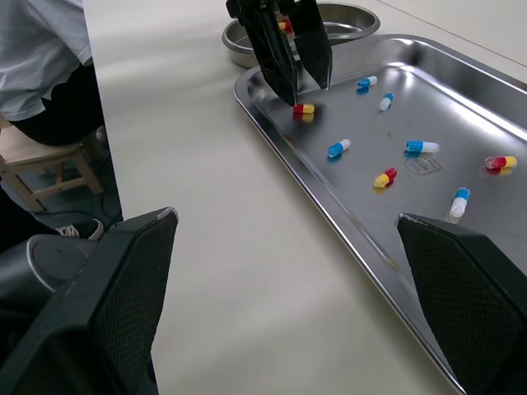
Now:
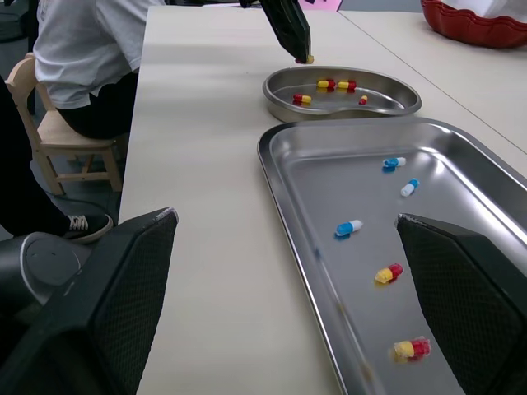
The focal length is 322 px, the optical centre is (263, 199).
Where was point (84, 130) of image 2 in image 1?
[46, 139]
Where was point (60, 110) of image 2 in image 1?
[15, 123]
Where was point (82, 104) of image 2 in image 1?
[37, 112]
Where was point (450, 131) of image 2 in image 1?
[412, 41]
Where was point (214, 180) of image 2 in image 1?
[200, 136]
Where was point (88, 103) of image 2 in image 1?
[43, 109]
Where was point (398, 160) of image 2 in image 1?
[370, 79]
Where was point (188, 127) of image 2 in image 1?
[160, 95]
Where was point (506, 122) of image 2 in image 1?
[462, 25]
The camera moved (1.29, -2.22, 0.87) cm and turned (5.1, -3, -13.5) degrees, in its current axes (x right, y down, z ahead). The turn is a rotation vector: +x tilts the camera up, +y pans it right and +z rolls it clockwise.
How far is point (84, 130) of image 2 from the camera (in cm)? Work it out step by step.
In image 1: (46, 139)
Lens distortion: small
With the camera's turn undone = (46, 139) rotated by (-5.1, 3, 13.5) degrees = (89, 125)
Disparity in x = 89 − 84 = 5 px, too small to triangulate
Depth ≈ 106.4 cm
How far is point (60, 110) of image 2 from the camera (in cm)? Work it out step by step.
In image 1: (15, 123)
Lens distortion: small
With the camera's turn undone = (15, 123) rotated by (-5.1, 3, 13.5) degrees = (66, 104)
Disparity in x = 66 − 60 = 6 px, too small to triangulate
Depth ≈ 97.5 cm
